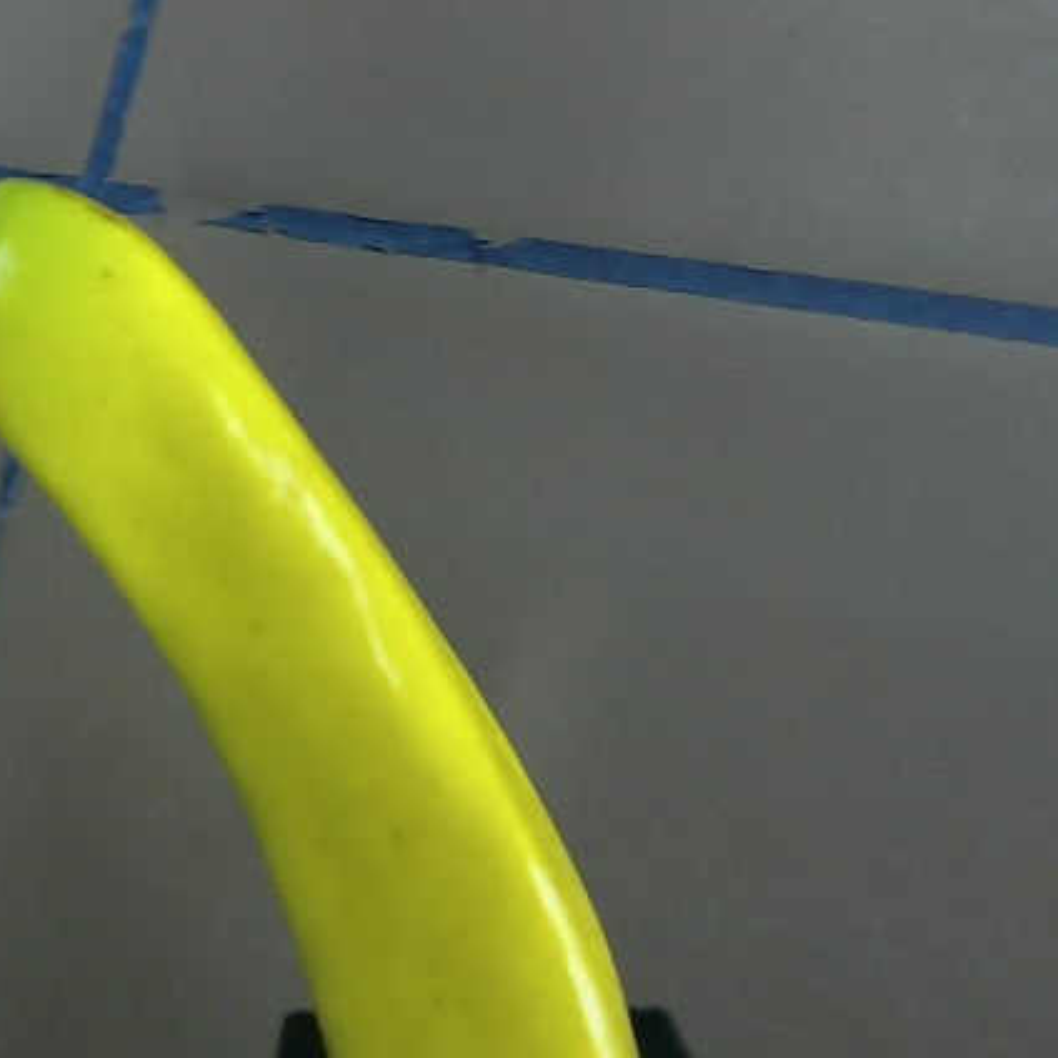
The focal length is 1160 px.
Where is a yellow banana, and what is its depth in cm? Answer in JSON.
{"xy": [436, 906], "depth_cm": 12.6}
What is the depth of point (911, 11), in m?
0.319
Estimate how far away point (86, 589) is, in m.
0.344
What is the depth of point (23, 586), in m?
0.349
